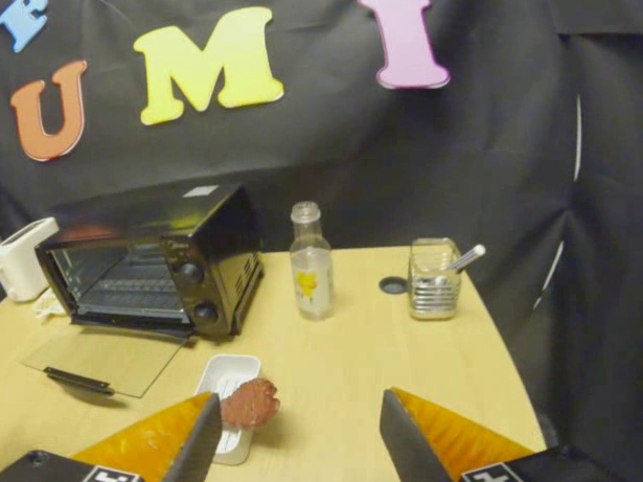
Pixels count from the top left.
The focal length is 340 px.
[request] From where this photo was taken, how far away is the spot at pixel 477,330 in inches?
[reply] ~16.8 inches
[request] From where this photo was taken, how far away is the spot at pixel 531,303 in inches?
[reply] ~33.4 inches
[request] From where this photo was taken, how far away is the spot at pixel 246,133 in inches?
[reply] ~28.1 inches
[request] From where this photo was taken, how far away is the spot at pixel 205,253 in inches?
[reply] ~15.9 inches
